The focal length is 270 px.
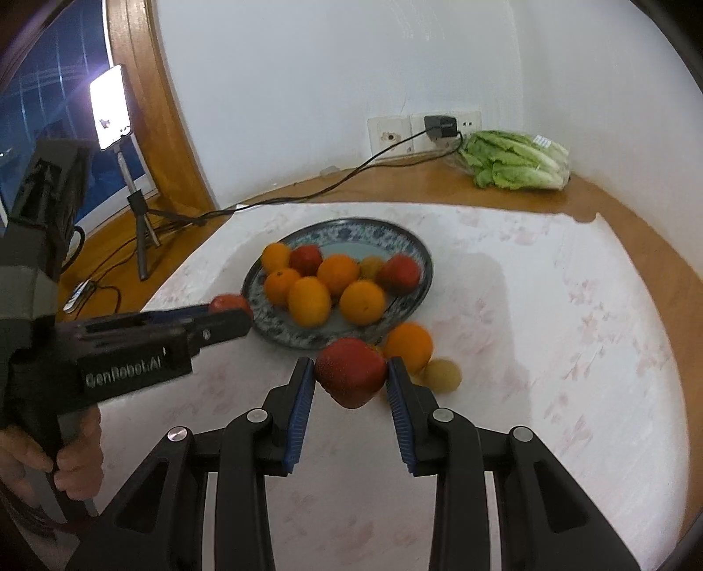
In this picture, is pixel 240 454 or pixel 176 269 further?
pixel 176 269

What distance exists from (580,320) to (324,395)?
21.8cm

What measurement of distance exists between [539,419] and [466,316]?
0.100 metres

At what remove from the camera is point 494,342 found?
0.181 m

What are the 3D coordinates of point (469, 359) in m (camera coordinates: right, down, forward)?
(0.084, 0.045, 0.177)

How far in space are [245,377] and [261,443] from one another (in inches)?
5.53

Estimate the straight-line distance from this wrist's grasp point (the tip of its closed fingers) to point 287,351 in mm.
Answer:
95

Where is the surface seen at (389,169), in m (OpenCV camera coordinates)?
(0.070, -0.232, 0.459)

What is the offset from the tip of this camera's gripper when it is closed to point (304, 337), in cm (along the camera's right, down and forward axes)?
(-3.7, -0.5, 7.6)

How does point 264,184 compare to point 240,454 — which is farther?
point 264,184

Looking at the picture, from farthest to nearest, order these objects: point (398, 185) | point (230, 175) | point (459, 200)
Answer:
point (230, 175), point (398, 185), point (459, 200)

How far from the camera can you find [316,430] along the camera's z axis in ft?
0.524

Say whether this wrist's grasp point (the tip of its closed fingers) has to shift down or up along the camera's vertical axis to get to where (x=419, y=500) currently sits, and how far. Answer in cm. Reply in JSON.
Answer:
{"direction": "down", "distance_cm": 7.9}

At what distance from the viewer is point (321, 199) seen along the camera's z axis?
414 mm

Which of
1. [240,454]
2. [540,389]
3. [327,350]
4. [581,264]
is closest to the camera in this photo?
[240,454]

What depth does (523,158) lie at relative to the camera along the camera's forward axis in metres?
0.330

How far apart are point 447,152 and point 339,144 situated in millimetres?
203

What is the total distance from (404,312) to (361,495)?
129 mm

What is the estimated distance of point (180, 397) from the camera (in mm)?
188

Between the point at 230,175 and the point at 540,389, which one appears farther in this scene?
the point at 230,175

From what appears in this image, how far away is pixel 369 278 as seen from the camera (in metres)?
0.221

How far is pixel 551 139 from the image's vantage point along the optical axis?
419mm

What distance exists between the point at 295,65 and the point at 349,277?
0.423m

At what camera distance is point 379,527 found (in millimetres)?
110

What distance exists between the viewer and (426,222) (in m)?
0.312

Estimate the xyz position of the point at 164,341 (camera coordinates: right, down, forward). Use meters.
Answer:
(-0.072, 0.018, 0.085)

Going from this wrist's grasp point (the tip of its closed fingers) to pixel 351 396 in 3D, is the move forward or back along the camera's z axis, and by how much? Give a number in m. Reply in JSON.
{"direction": "back", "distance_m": 0.022}
